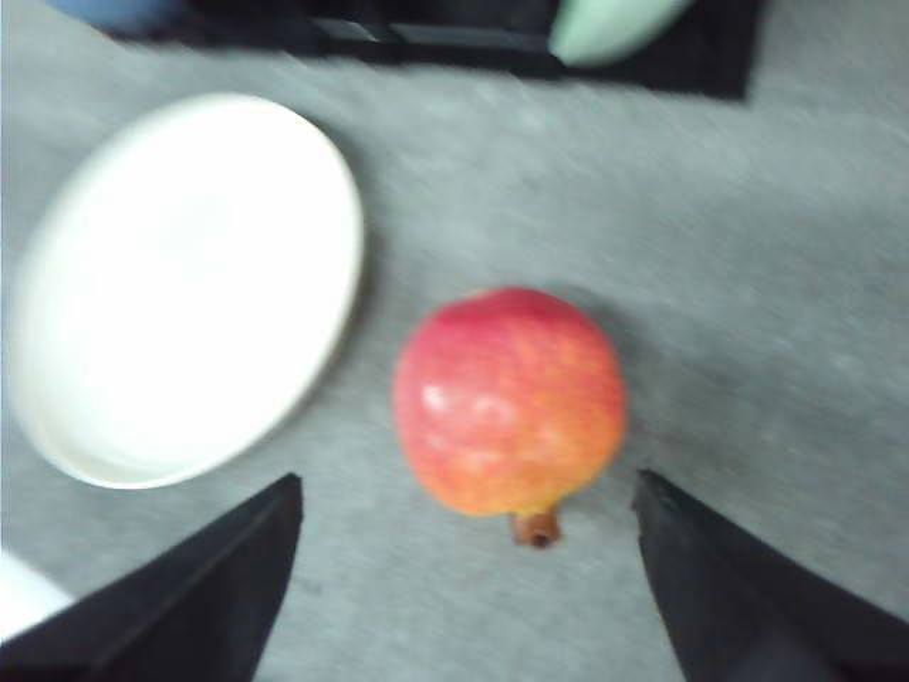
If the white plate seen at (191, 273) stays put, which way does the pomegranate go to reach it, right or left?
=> left
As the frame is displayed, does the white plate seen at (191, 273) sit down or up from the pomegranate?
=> up
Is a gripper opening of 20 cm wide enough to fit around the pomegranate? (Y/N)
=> Y
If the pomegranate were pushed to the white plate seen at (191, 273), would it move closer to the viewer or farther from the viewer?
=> farther
